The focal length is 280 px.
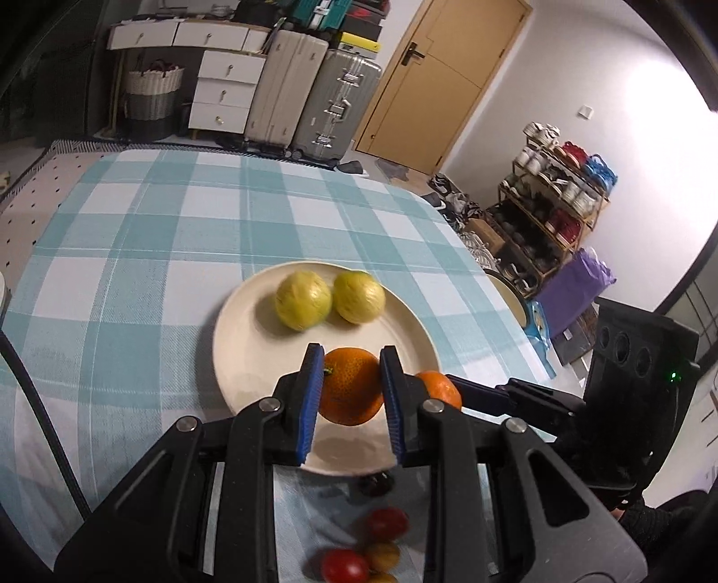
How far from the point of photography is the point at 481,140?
2108mm

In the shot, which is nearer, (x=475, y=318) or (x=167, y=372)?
(x=167, y=372)

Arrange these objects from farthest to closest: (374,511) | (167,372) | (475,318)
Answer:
(475,318)
(167,372)
(374,511)

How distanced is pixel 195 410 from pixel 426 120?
2585 millimetres

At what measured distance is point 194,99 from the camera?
109.1 centimetres

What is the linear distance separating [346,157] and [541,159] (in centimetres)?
140.7

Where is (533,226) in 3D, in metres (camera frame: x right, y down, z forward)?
(1.227, -0.368, 1.548)

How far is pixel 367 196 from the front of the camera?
0.497 m

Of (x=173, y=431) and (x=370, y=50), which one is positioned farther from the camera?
(x=370, y=50)

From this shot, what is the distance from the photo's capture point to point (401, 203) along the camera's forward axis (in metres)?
0.539

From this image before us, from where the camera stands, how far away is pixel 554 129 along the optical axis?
1.216m

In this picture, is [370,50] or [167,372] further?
[370,50]

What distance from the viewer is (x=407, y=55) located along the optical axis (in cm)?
158.3

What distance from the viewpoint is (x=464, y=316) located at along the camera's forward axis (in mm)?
363

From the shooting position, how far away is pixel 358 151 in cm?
219.7

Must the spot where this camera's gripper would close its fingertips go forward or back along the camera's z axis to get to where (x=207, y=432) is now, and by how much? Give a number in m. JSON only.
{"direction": "back", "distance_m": 0.064}

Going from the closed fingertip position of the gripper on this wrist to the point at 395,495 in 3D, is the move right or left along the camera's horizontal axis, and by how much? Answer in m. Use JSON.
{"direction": "right", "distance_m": 0.034}

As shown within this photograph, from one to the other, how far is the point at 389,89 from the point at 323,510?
2.397 meters

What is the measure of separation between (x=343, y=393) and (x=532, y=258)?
5.769 ft

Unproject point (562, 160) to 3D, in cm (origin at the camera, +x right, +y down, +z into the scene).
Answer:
(131.9, -75.6, 123.5)

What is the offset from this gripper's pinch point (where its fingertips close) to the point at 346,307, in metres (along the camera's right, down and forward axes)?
(-0.005, -0.012, 0.113)

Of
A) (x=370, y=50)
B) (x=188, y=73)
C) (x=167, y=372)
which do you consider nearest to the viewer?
(x=167, y=372)

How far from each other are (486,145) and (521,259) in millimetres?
1208

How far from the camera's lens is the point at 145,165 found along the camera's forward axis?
31.0 cm

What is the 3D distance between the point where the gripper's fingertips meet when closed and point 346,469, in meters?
0.094

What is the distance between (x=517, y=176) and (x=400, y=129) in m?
1.088

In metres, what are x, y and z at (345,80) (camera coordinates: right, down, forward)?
(-0.035, -1.124, 1.250)
